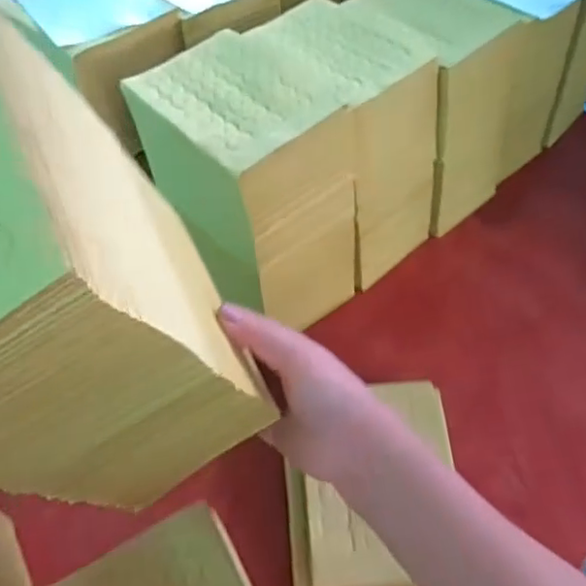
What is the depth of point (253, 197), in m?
0.501
